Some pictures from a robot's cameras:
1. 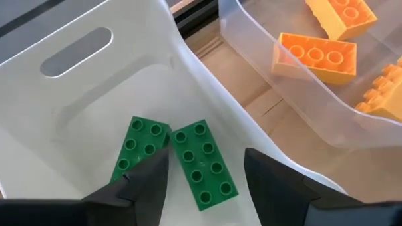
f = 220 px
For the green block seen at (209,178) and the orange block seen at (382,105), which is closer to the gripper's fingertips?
the green block

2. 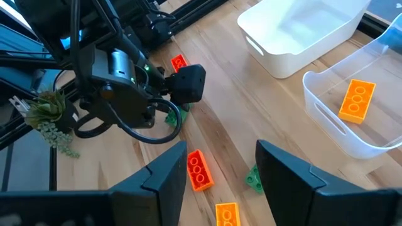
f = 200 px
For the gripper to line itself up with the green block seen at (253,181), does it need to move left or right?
right

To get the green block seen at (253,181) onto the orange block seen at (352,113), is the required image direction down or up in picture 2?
up

